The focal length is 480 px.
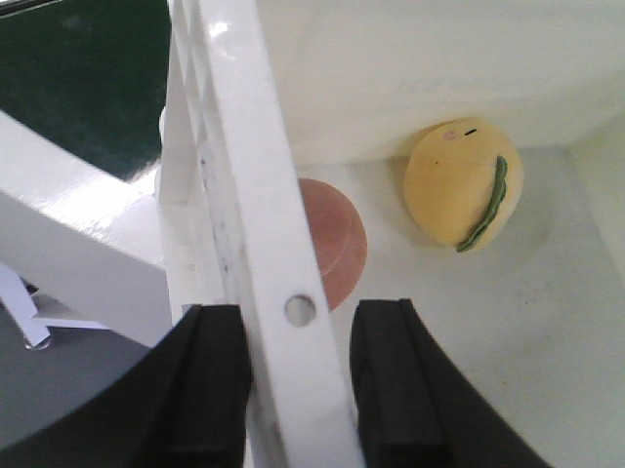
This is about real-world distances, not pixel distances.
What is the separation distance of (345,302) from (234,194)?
237 millimetres

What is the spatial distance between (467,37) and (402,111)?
74 mm

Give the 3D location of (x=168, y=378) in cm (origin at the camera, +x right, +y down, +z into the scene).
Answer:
(-2.2, 2.7, 7.9)

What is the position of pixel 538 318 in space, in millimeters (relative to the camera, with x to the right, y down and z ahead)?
(182, 82, 375)

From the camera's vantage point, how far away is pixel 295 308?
0.299ft

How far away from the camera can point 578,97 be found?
1.170 feet

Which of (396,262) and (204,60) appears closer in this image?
(204,60)

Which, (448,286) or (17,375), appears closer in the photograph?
(448,286)

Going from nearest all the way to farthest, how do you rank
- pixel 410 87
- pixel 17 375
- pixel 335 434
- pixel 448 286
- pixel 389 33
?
pixel 335 434
pixel 389 33
pixel 410 87
pixel 448 286
pixel 17 375

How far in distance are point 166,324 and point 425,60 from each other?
0.286 metres

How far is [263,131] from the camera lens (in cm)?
10.7

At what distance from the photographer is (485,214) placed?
12.64 inches

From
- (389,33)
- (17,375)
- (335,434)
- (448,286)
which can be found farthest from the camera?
(17,375)

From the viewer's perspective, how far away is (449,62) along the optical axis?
273 mm

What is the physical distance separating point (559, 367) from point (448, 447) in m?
0.354

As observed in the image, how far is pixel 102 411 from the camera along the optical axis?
0.071m

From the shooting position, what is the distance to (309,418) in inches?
3.27

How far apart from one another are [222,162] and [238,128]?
0.034 feet

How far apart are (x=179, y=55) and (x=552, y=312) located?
34.5cm

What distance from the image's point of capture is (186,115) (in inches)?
7.99

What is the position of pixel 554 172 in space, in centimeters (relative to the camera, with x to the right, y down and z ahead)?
(22.3, -3.6, 43.1)

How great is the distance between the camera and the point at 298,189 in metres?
0.104

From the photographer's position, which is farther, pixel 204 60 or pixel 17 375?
pixel 17 375
